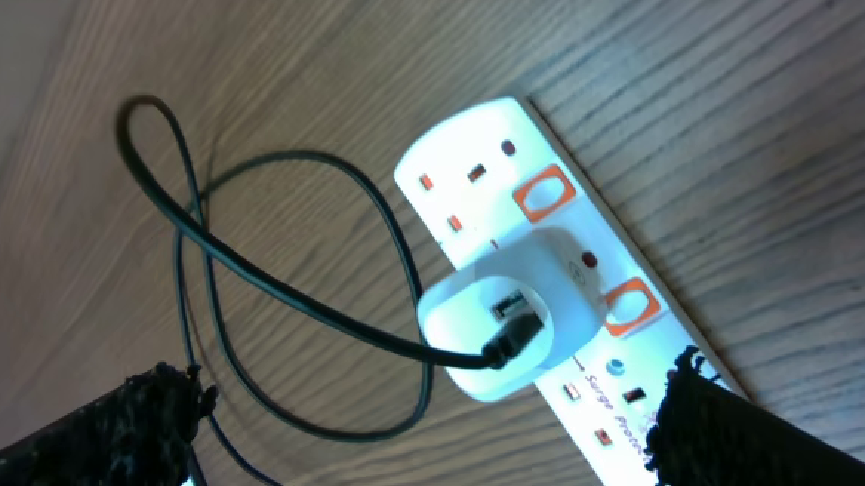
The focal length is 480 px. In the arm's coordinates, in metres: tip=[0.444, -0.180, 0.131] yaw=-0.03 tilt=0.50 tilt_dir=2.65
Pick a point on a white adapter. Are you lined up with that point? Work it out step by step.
White adapter: at (528, 279)
Where the gripper would land: (536, 275)
Gap right in the picture ≈ -0.003 m
Gap up in the picture ≈ -0.002 m
Picture right, in the arm's axes = (cos(yaw), sin(yaw)) = (cos(-0.03), sin(-0.03)) = (1.000, -0.030)
Picture up, in the arm's axes = (-sin(yaw), cos(yaw)) = (0.030, 1.000)
Move = gap right × picture right + gap up × picture up = -0.003 × (1.000, -0.030) + (-0.002) × (0.030, 1.000) = (-0.003, -0.002) m
New position = tip + move = (0.444, -0.180) + (-0.003, -0.002) = (0.441, -0.182) m
Distance to move = √((-0.003)² + (-0.002)²) = 0.004 m
Lined up (within 0.02 m)? 0.004 < 0.02, so yes
